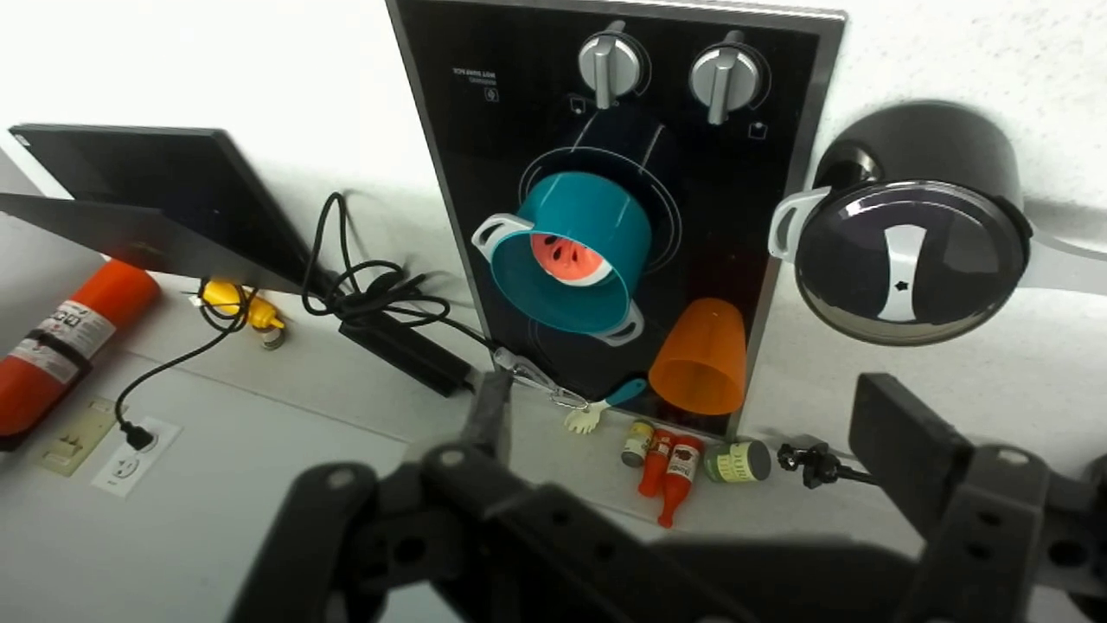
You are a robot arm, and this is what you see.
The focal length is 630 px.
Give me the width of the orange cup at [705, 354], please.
around 7.5 cm
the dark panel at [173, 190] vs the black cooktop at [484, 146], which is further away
the dark panel
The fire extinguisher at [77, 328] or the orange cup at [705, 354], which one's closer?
the orange cup
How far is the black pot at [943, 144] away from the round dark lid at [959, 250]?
around 5.7 cm
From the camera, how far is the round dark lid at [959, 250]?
around 33.6 cm
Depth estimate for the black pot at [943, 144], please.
around 33.8 cm
